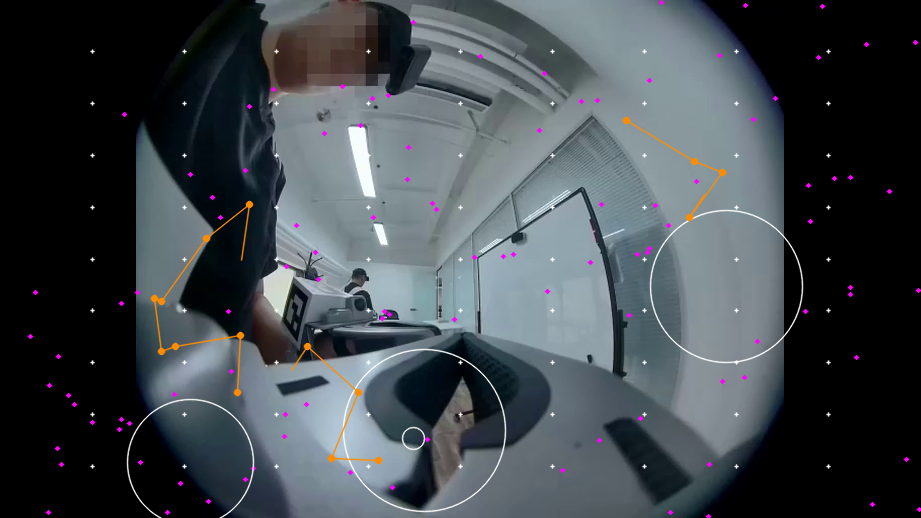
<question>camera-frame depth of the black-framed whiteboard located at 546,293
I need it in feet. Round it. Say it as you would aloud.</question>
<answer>Three feet.</answer>
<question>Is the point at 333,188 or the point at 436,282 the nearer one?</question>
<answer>The point at 333,188.</answer>
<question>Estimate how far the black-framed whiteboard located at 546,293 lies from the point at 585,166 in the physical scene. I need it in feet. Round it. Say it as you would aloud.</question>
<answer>Three feet.</answer>
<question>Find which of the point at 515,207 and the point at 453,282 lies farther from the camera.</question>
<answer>The point at 453,282.</answer>
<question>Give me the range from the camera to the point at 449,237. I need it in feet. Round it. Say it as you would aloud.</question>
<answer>Thirteen feet.</answer>
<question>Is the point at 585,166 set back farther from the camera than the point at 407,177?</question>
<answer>No.</answer>
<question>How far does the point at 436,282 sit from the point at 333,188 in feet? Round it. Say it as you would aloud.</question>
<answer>Thirteen feet.</answer>
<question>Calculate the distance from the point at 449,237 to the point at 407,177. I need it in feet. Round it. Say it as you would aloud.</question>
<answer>Six feet.</answer>
